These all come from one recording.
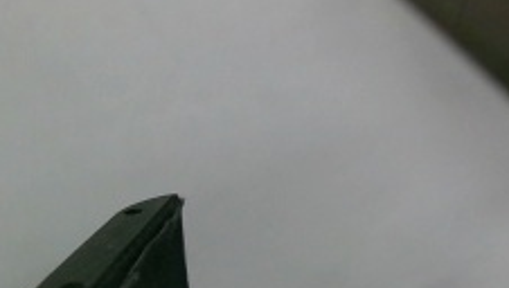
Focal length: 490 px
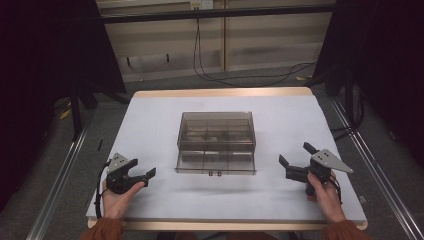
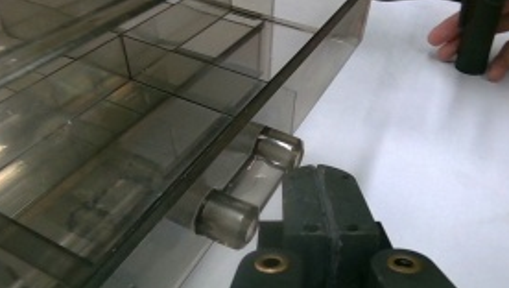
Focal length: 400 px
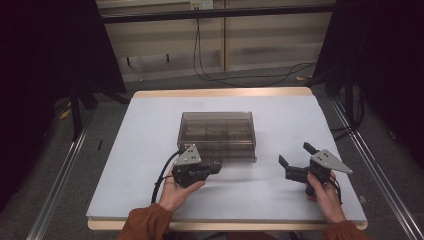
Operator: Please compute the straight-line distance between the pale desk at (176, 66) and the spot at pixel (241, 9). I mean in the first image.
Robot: 6.7 centimeters
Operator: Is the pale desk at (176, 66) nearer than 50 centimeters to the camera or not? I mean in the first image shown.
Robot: Yes
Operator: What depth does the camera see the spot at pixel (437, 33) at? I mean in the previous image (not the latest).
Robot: 30.7 centimeters
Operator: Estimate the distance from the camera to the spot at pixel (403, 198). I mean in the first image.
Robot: 21.7 centimeters
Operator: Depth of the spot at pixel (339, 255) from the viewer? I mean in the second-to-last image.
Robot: 7.4 centimeters
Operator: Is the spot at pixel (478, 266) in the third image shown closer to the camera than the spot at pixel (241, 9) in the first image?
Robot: Yes
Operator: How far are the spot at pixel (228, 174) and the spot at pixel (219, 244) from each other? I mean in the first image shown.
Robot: 3.7 centimeters
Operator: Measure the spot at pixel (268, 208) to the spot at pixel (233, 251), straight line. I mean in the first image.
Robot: 2.6 centimeters
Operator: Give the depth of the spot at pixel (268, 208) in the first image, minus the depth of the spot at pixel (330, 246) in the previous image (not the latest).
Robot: 13.9 centimeters
